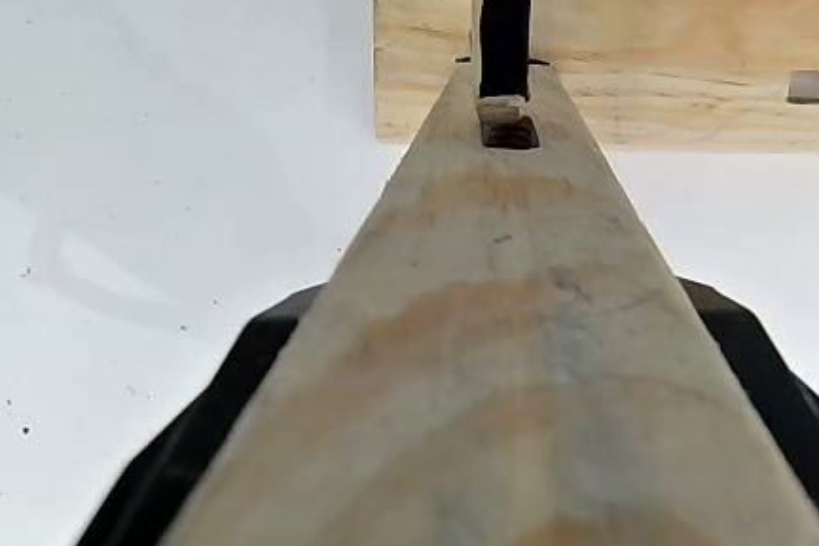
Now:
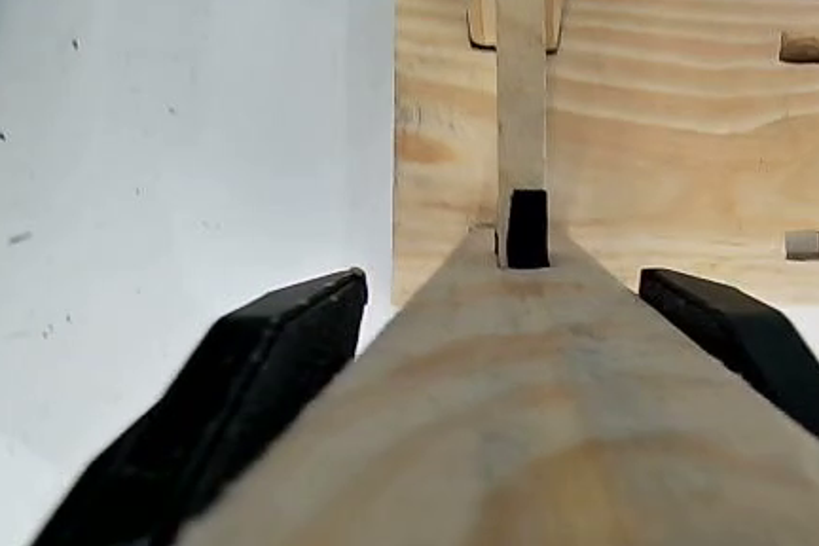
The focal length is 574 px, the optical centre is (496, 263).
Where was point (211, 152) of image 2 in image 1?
out of view
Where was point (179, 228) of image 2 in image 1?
out of view
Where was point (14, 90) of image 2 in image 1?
out of view
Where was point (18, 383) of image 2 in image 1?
out of view
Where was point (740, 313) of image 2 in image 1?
on the gripper
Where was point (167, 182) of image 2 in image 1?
out of view
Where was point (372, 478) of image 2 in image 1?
on the gripper
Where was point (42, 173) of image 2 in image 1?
out of view
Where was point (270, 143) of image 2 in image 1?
out of view
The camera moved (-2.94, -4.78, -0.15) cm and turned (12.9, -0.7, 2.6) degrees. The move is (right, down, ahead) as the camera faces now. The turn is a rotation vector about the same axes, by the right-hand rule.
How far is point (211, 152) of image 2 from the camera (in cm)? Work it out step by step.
Same point in image 1: out of view, so can't triangulate
Estimated depth ≈ 24.6 cm
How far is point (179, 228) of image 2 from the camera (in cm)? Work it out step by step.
Same point in image 1: out of view, so can't triangulate
Estimated depth ≈ 24.5 cm
